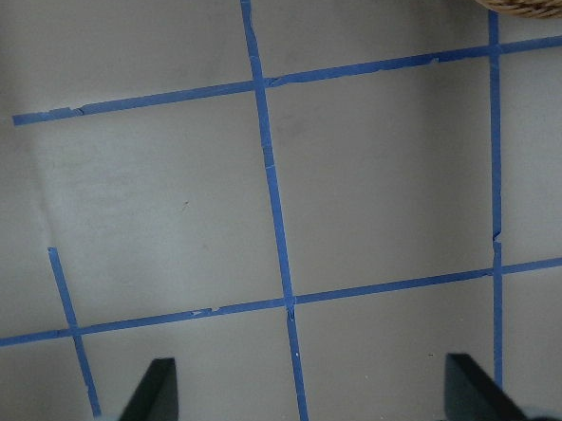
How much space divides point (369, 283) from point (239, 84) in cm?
25.7

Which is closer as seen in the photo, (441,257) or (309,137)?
(309,137)

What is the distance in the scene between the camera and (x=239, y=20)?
420 millimetres

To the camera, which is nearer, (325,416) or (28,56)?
(28,56)

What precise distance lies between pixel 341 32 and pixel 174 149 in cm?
20.1

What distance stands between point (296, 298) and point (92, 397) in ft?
0.889

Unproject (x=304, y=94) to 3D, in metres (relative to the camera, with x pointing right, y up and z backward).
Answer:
(0.023, 0.116, -0.440)

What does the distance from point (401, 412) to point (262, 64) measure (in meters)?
0.437

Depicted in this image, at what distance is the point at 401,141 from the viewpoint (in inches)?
17.96

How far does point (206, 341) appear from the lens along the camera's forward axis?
506mm

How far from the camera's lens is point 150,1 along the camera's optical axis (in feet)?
1.355

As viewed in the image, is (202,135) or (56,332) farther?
(56,332)

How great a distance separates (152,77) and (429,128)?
28.3 centimetres

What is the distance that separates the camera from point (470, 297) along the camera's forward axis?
0.505 m

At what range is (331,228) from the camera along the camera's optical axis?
0.477 m

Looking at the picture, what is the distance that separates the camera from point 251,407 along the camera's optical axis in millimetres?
531

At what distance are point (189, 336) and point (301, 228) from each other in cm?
17.9

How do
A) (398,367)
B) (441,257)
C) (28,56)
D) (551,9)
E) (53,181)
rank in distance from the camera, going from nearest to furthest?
1. (551,9)
2. (28,56)
3. (53,181)
4. (441,257)
5. (398,367)

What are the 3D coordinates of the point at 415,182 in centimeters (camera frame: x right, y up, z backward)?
(14.2, 3.0, -46.8)

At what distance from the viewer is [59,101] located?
17.03 inches

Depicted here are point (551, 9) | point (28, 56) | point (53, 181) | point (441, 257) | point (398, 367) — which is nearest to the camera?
point (551, 9)

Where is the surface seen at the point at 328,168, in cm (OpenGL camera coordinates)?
(5.0, 4.4, -46.0)

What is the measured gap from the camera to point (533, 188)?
475mm
